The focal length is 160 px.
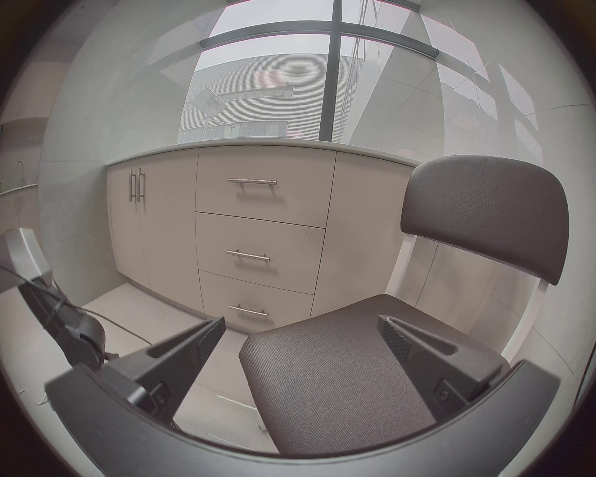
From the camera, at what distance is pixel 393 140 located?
2.494ft

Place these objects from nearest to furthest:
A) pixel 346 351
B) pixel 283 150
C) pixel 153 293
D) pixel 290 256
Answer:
pixel 346 351
pixel 283 150
pixel 290 256
pixel 153 293

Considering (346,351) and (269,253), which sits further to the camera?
(269,253)

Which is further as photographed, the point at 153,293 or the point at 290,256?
the point at 153,293

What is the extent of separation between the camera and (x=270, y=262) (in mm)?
510

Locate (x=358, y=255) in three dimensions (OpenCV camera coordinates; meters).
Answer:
(0.182, 0.052, 0.468)

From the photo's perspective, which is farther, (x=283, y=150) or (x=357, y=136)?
(x=357, y=136)

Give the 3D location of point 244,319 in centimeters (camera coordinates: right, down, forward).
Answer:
(-21.5, 32.5, 58.9)

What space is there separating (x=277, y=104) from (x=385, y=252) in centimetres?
98.3

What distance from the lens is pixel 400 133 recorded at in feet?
2.44

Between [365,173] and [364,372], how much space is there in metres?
0.44

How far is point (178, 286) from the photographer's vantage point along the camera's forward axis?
0.60m

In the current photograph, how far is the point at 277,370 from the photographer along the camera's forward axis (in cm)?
14.8

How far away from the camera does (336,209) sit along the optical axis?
44.3 centimetres

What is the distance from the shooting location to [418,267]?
0.45 meters

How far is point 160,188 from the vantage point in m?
0.50

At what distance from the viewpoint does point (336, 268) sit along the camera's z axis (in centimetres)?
48.7

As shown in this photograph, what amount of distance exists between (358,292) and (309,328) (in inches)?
13.05

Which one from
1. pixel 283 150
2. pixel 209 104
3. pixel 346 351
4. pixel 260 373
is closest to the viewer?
pixel 260 373

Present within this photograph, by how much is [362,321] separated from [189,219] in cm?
60.8

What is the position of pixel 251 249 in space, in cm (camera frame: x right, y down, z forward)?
(-15.1, 3.7, 50.8)

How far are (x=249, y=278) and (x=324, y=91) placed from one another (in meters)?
1.04

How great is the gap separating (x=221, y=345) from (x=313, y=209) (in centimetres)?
68.7
